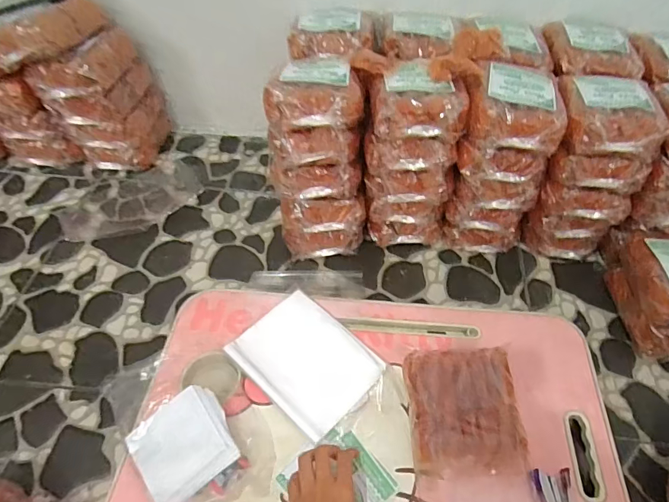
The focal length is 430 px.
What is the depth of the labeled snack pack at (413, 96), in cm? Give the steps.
Opposite edges: (370, 101), (468, 101)
Physical span ~ 13.8 cm
Span in pixels = 468 - 370 = 98 px
Distance from the camera = focal length * physical span / span in pixels = 430 * 13.8 / 98 = 60.6 cm
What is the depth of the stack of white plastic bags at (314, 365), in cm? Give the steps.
Opposite edges: (263, 316), (355, 408)
Physical span ~ 17.8 cm
Span in pixels = sqrt((355 - 263)**2 + (408 - 316)**2) = 130 px
Distance from the camera = focal length * physical span / span in pixels = 430 * 17.8 / 130 = 58.9 cm
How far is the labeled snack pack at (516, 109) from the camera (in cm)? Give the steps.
Opposite edges: (468, 120), (568, 120)
Physical span ~ 14.3 cm
Span in pixels = 568 - 468 = 100 px
Distance from the camera = focal length * physical span / span in pixels = 430 * 14.3 / 100 = 61.5 cm
